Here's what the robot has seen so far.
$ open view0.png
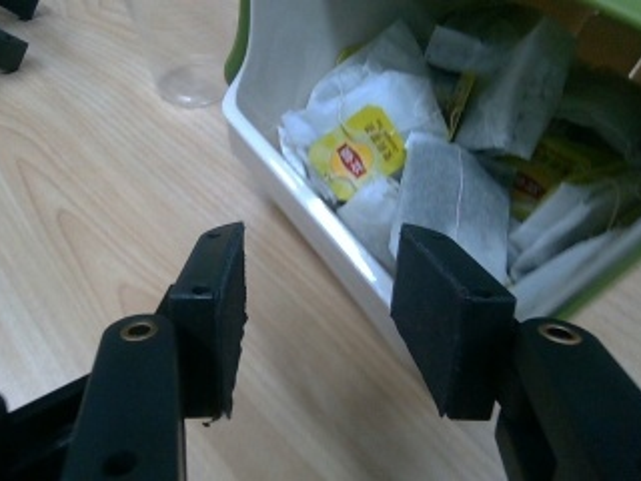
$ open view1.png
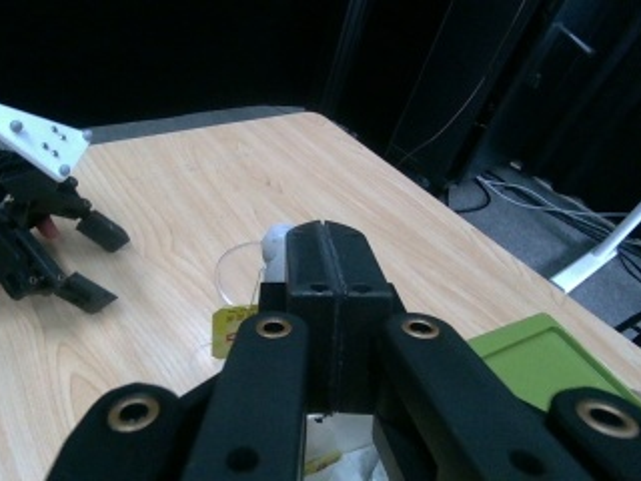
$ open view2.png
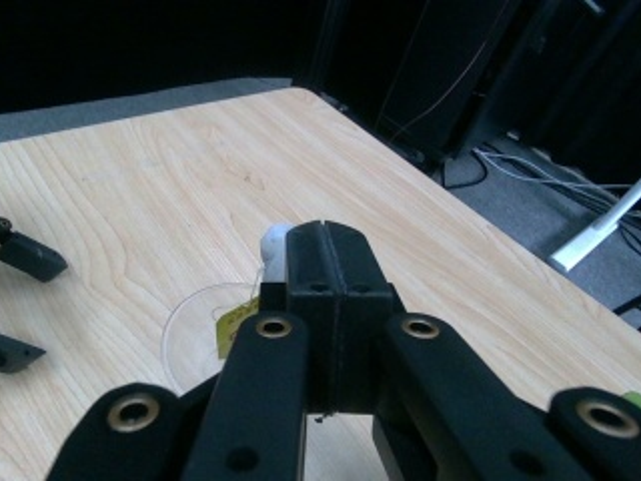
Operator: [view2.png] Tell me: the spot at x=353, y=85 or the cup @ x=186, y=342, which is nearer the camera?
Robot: the cup @ x=186, y=342
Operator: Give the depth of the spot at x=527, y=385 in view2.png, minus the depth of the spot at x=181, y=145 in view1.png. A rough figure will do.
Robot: -8in
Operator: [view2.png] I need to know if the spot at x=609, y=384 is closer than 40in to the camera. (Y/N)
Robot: Y
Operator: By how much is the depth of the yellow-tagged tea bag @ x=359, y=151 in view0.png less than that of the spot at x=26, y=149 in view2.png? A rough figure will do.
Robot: 9in
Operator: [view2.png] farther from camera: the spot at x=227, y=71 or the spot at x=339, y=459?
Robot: the spot at x=227, y=71
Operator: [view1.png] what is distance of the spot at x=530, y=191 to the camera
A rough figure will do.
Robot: 81in
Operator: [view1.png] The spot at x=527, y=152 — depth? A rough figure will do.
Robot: 83in
